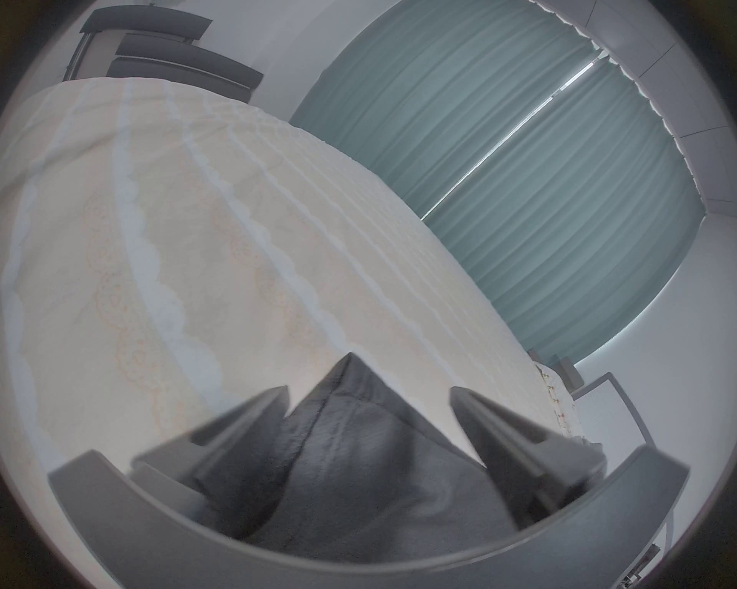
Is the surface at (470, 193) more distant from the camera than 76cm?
yep
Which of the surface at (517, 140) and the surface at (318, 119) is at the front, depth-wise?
the surface at (517, 140)
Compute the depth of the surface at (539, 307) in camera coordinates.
~115.6cm
